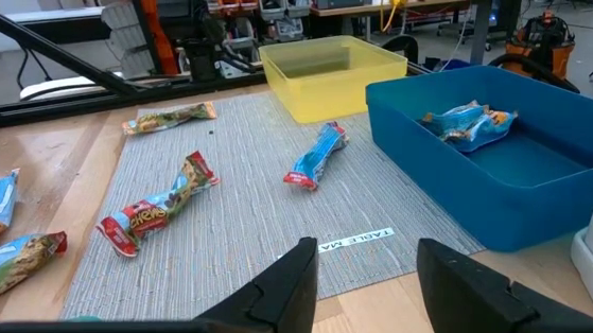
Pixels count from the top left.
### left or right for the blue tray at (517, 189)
right

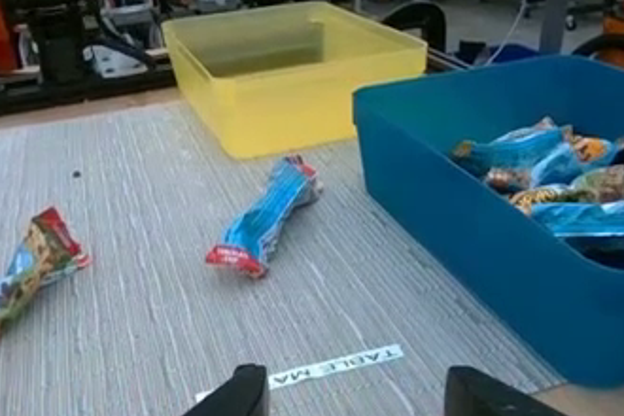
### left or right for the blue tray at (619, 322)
right

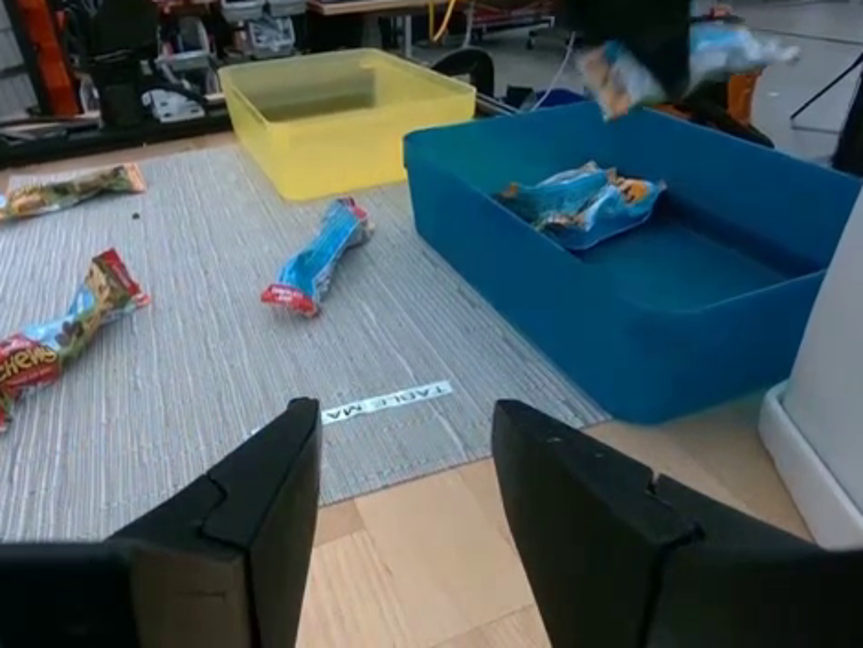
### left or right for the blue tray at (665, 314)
right

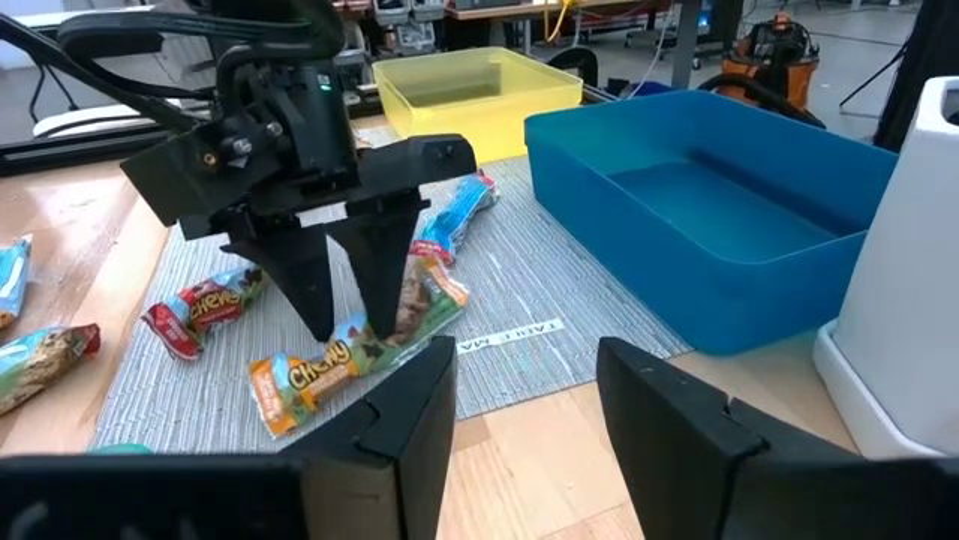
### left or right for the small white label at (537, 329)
right

